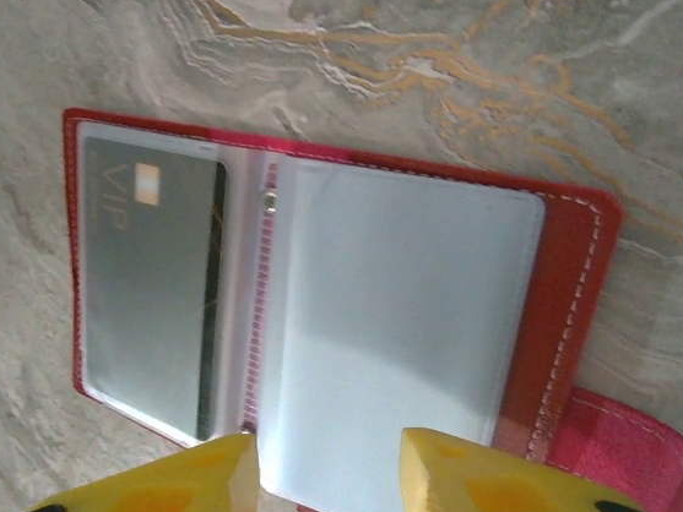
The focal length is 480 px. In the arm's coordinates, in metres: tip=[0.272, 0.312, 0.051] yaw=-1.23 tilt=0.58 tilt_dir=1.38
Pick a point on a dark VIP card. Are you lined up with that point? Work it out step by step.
Dark VIP card: pixel (151, 297)
Spot straight below the gripper: (389, 396)
Gap right in the image ≈ -0.077 m
Gap up in the image ≈ 0.020 m
Image right, in the arm's axes = (cos(yaw), sin(yaw)) = (cos(-1.23), sin(-1.23)) = (0.334, -0.942)
Image up, in the arm's axes = (-sin(yaw), cos(yaw)) = (0.942, 0.334)
Move = gap right · image right + gap up · image up = -0.077 · (0.334, -0.942) + 0.020 · (0.942, 0.334) = (-0.007, 0.079) m
Goal = tip + move = (0.272, 0.312) + (-0.007, 0.079) = (0.265, 0.391) m
Length of the move = √((-0.007)² + 0.079²) = 0.079 m
Lined up (within 0.02 m)? 0.079 ≥ 0.02, so no
